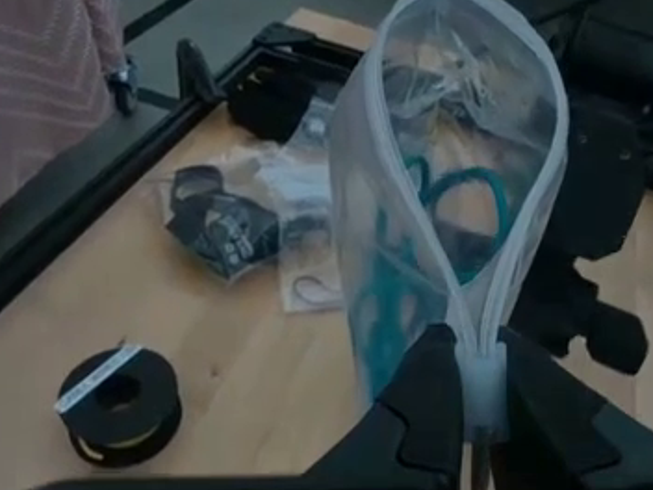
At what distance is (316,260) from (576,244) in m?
0.260

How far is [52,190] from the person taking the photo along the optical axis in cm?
147.3

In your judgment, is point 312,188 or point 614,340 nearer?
point 614,340

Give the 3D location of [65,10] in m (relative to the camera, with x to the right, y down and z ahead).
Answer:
(-0.515, -0.472, 1.299)

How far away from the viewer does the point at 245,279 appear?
1.665ft

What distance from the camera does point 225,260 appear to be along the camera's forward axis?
19.01 inches

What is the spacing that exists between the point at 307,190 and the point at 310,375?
0.590ft

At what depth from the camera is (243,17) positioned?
2.498m

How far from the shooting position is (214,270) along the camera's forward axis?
500 mm

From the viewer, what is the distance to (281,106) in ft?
2.156

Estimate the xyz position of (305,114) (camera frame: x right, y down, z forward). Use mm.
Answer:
(-20, -139, 651)

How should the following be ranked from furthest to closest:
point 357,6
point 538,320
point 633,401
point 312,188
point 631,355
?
1. point 357,6
2. point 312,188
3. point 633,401
4. point 631,355
5. point 538,320

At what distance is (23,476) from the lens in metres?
0.386

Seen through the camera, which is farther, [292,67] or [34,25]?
[34,25]

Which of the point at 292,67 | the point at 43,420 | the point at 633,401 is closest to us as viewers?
the point at 43,420

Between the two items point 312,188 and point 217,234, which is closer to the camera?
point 217,234

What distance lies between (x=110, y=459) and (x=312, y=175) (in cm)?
29.5

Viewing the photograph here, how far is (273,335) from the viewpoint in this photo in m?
0.470

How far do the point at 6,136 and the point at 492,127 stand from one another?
138.3cm

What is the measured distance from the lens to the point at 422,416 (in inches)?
2.76

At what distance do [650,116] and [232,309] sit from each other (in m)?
0.330

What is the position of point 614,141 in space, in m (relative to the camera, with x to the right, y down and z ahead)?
(0.149, -0.053, 0.291)

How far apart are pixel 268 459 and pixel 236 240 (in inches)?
6.81
